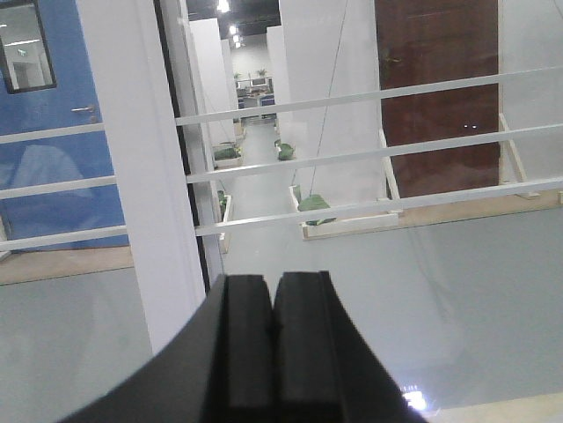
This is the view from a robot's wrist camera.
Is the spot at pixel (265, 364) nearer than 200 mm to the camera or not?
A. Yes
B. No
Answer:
A
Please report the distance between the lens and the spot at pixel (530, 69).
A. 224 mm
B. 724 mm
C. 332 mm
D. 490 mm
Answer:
D
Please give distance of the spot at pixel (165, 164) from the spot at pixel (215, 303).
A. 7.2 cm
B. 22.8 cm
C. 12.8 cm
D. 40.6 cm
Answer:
D
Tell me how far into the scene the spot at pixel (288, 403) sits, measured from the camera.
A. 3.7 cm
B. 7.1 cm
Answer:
B
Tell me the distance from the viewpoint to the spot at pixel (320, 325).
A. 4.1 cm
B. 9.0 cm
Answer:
B
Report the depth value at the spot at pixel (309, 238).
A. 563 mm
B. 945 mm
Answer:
A
